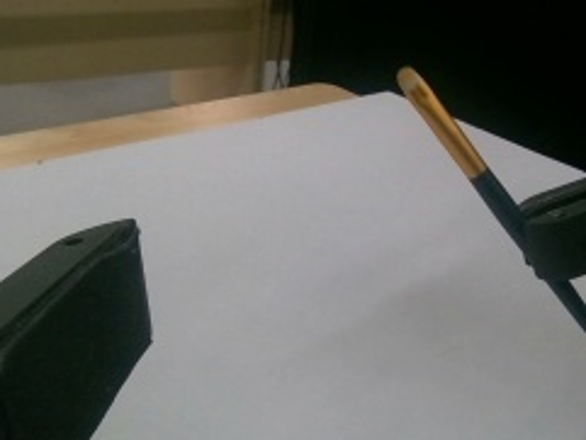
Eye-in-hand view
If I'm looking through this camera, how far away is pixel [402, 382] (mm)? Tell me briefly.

Looking through the camera, pixel [402, 382] is about 246 mm away.

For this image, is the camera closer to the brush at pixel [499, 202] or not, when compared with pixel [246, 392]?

yes

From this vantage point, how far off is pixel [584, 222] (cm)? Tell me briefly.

The depth of pixel [584, 222] is 16.1 cm.

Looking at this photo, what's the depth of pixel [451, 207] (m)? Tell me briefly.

Seen from the camera, pixel [451, 207] lies at a depth of 0.400 m.

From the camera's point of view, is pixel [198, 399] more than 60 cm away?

no

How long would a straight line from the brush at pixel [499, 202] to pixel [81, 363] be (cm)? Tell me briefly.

A string stretched from the brush at pixel [499, 202] to pixel [81, 363] would measure 13.6 cm.

